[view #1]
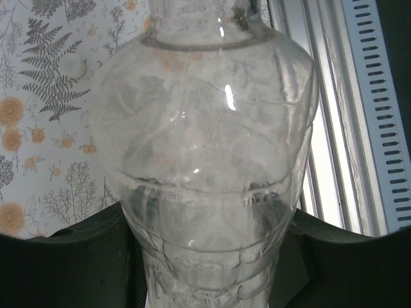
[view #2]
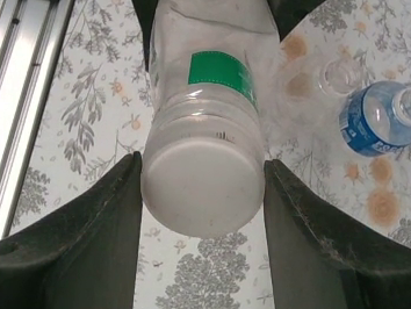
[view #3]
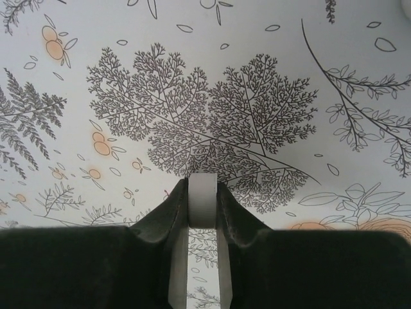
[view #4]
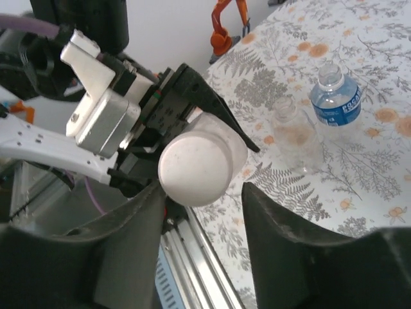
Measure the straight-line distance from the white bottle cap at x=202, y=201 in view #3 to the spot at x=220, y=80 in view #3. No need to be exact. 6 cm
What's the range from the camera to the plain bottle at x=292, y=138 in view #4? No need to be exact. 37 cm
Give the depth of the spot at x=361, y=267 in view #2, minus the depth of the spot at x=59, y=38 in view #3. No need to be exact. -7 cm
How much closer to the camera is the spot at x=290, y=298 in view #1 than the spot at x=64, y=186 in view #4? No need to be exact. 72 cm
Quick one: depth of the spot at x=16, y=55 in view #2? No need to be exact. 44 cm
